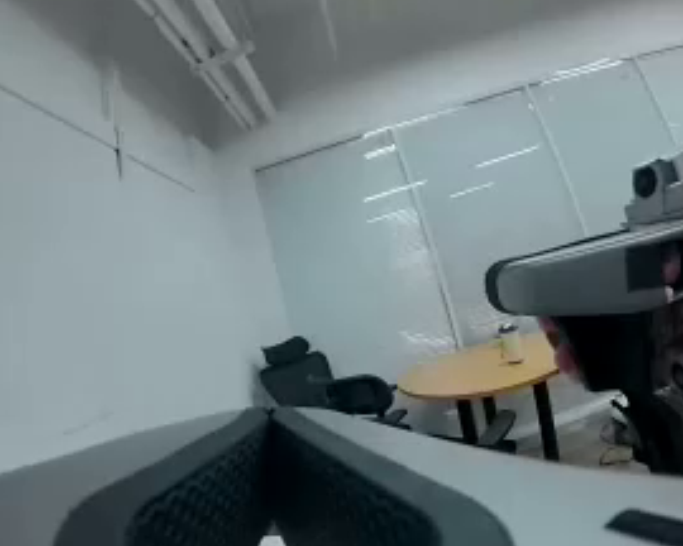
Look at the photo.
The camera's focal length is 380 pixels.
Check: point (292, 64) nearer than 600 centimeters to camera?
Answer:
yes
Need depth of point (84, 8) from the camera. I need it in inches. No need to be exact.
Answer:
48 inches
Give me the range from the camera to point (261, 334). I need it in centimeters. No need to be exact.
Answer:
248 centimeters
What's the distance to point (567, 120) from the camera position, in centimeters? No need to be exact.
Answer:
236 centimeters
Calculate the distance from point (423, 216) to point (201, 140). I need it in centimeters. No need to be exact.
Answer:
156 centimeters
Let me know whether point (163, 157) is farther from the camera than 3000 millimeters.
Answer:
no
